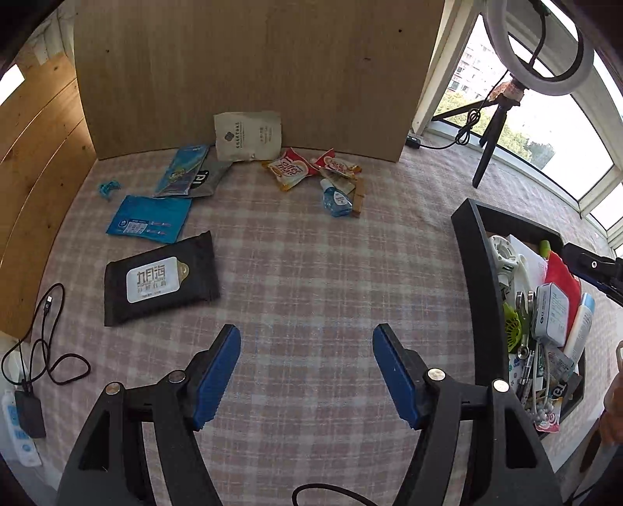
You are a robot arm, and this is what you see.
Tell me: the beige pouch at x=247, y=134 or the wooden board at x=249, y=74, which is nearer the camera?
The wooden board

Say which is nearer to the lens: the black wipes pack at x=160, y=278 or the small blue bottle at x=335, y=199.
The black wipes pack

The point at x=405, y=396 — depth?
0.070 m

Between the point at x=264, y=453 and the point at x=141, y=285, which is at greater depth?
The point at x=141, y=285

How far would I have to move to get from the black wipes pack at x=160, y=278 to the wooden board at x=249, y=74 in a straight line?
0.281 m

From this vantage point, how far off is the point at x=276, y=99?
0.273 m

